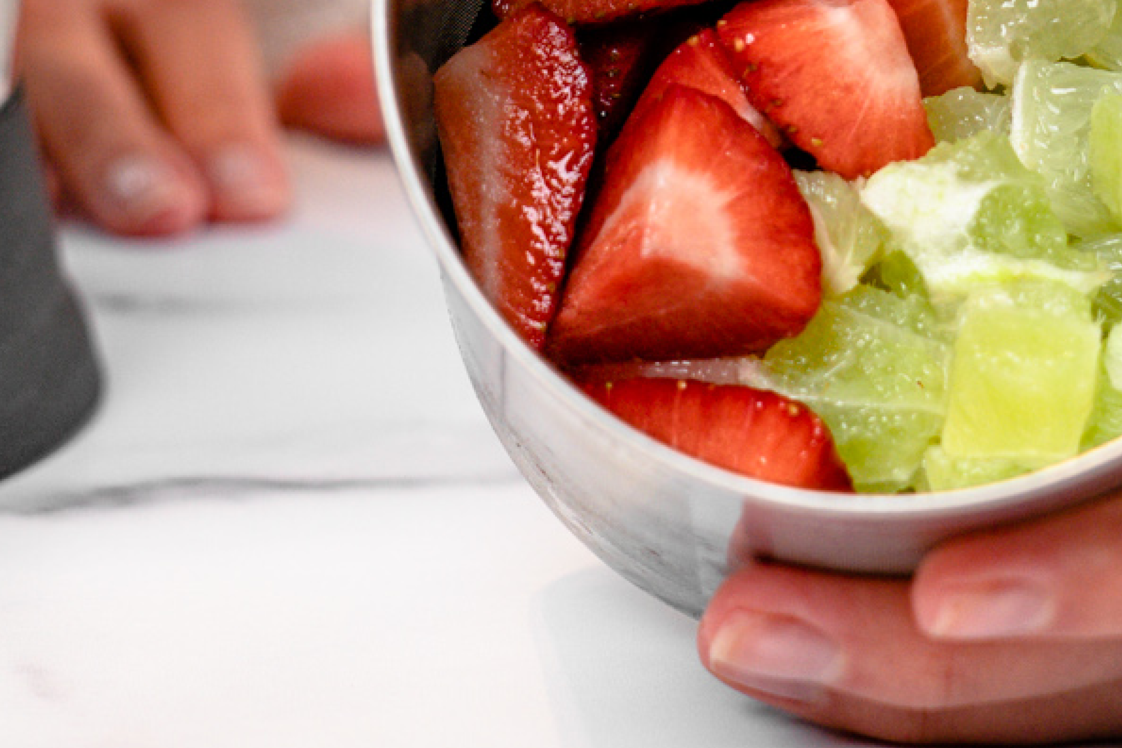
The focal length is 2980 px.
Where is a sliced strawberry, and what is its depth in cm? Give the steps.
Position in the image: (516, 158)
Endpoints: (520, 12), (532, 344)
Apparent span = √((532 − 520)² + (344 − 12)²) = 332 px
Physical span ≈ 3.2 cm
Distance = focal length × physical span / apparent span = 2980 × 3.2 / 332 = 28.7 cm
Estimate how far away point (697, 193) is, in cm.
27.8
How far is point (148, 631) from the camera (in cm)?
30.9
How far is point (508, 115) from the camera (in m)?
0.286
